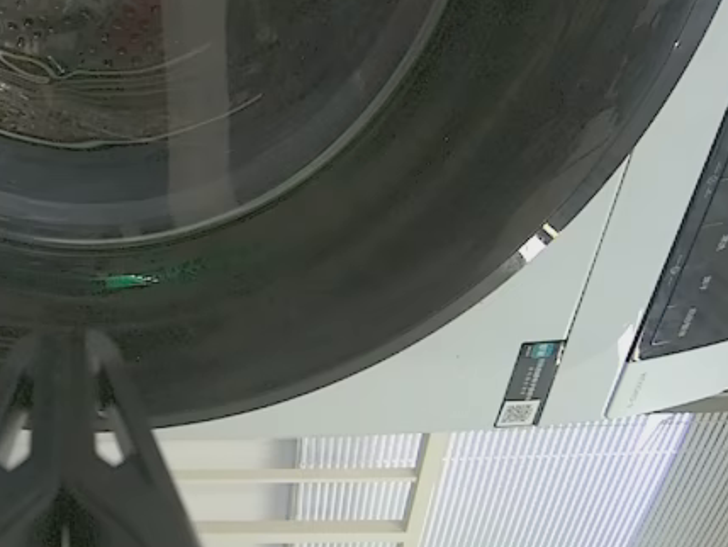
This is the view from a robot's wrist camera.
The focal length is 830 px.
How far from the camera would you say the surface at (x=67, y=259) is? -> about 16.1 in
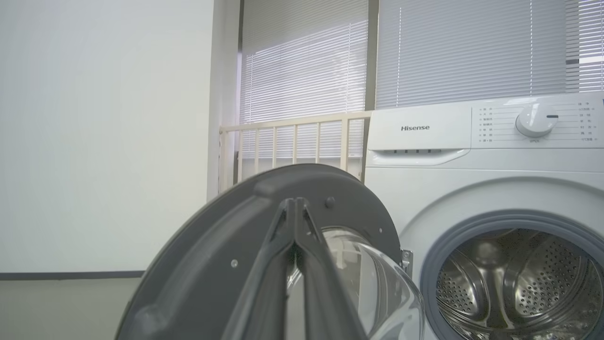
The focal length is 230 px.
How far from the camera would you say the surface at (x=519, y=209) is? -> about 15.7 in
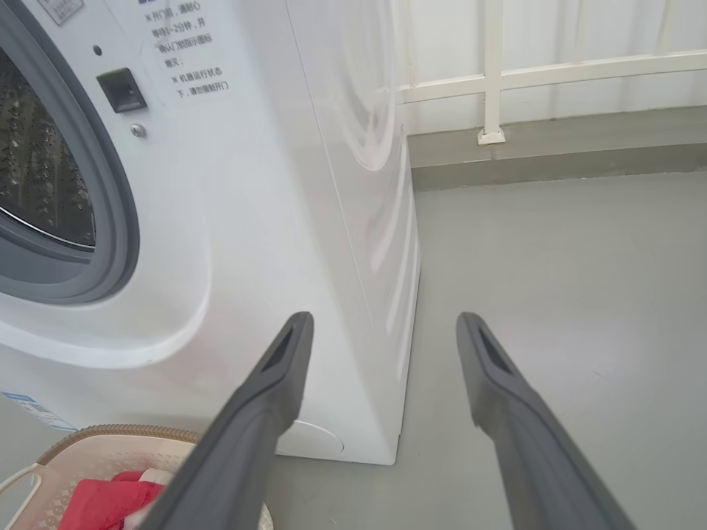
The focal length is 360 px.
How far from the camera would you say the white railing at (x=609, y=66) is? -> about 37.0 in
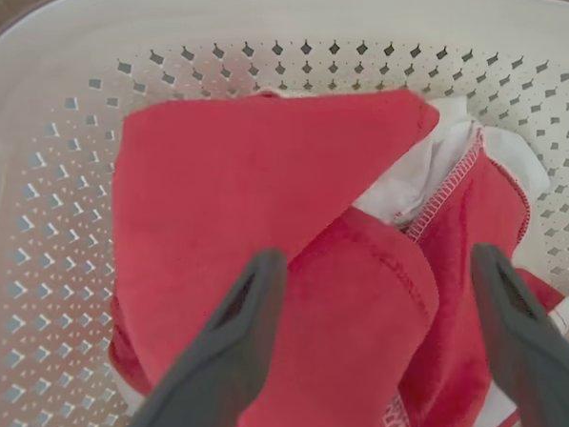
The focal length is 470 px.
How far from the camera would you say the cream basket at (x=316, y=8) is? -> about 8.7 in
